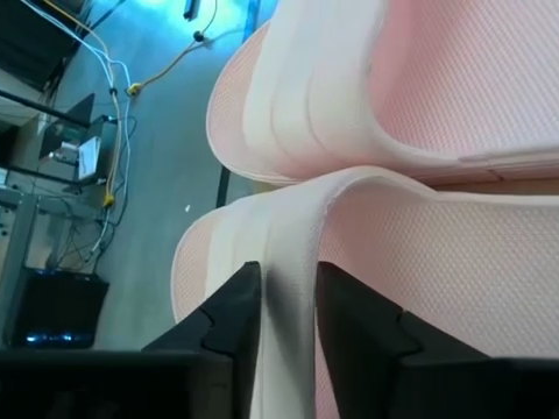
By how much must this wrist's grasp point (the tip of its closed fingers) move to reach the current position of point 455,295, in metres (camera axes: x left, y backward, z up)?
(-0.053, -0.013, -0.007)

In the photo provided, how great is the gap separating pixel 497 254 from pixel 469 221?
13 millimetres

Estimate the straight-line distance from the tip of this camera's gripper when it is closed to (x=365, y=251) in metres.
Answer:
0.038

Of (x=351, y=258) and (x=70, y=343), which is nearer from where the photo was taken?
(x=351, y=258)

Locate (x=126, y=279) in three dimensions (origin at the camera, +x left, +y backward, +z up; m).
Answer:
(1.019, -2.434, -0.468)

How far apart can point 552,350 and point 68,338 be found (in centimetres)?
286.5

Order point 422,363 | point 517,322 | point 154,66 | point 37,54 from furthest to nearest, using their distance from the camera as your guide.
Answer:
1. point 37,54
2. point 154,66
3. point 517,322
4. point 422,363

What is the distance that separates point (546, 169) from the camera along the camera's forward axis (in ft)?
0.394

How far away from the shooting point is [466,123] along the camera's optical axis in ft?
0.431

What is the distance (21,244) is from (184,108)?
58.39 inches

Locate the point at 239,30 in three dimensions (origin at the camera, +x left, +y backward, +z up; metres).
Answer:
(0.241, -2.216, 1.055)

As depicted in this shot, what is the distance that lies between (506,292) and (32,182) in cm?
352.5

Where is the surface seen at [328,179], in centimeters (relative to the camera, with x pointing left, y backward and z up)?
(-1.4, -10.7, 0.8)

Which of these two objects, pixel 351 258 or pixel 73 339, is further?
pixel 73 339

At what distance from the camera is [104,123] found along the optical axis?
10.056ft

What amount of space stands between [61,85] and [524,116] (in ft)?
16.644

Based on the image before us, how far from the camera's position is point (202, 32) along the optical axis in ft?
8.173

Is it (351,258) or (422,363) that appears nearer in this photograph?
(422,363)

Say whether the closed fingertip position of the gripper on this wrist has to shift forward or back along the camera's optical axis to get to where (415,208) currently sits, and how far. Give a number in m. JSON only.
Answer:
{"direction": "forward", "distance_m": 0.020}

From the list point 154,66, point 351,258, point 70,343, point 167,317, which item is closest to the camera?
point 351,258

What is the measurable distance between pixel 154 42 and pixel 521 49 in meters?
3.286

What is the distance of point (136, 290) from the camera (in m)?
2.323

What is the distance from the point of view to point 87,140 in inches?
122.18

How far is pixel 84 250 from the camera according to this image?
109.97 inches

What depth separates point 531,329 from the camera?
4.39 inches

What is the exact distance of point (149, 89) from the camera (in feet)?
9.253

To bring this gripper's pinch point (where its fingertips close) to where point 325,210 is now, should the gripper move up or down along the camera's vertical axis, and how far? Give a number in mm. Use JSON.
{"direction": "up", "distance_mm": 20}
